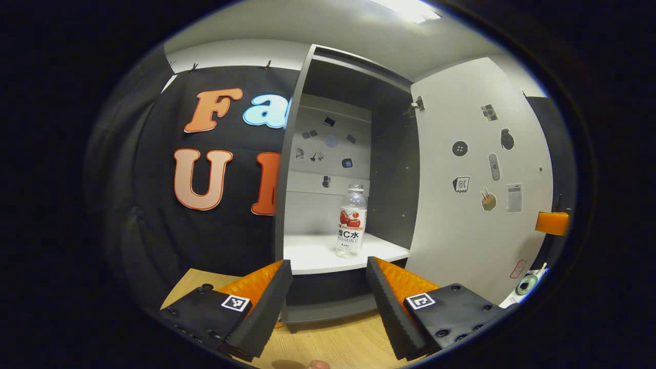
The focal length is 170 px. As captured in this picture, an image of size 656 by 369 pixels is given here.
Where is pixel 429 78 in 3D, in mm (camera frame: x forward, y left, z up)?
(319, -319, 377)

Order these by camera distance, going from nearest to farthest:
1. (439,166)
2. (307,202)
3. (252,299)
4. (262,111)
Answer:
(252,299)
(439,166)
(307,202)
(262,111)

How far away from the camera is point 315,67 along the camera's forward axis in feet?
1.179

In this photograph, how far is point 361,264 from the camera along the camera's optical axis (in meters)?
0.320

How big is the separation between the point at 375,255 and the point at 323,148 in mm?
448

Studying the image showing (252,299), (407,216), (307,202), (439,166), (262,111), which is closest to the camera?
(252,299)

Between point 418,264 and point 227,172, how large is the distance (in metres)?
0.798

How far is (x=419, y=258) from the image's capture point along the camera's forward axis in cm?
33.8

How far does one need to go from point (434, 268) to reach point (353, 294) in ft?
0.902

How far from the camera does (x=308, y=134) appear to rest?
1.921 feet

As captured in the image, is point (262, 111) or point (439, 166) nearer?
point (439, 166)

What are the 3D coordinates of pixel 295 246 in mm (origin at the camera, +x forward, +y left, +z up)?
(420, 84, -189)

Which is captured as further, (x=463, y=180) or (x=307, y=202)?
(x=307, y=202)

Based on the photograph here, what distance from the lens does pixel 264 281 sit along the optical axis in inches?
3.94

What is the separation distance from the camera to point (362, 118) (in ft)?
2.172

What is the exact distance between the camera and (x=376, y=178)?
0.597 m

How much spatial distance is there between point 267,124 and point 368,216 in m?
0.665

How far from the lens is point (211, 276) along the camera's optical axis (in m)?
0.540

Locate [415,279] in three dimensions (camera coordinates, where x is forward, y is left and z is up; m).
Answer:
(0.092, -0.068, -0.080)

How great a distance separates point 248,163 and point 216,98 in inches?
18.98

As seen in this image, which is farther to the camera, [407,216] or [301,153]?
[301,153]

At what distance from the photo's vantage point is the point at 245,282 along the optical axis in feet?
0.303

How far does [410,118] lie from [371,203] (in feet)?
1.240
